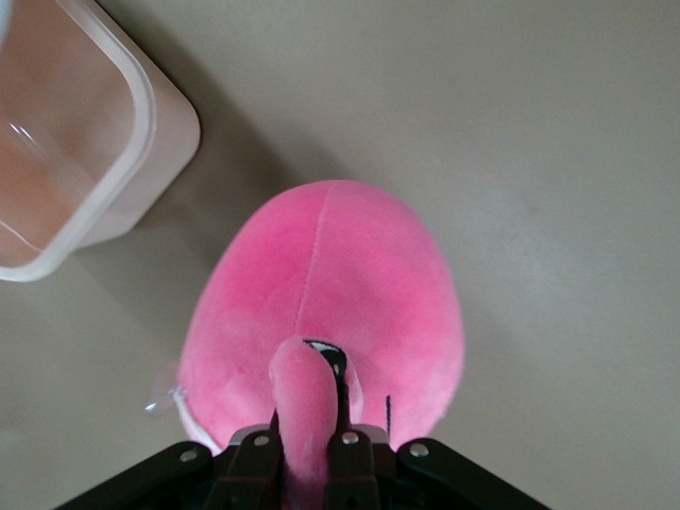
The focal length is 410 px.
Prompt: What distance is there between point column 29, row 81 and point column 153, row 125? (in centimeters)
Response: 27.0 centimeters

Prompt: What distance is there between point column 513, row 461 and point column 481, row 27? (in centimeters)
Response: 46.3 centimeters

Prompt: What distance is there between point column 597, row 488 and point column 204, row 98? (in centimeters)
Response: 61.1 centimeters

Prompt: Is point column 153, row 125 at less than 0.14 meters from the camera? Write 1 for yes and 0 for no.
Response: 0

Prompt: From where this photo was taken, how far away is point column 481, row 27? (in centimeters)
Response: 39.3 centimeters

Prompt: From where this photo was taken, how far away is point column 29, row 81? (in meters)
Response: 0.460 meters

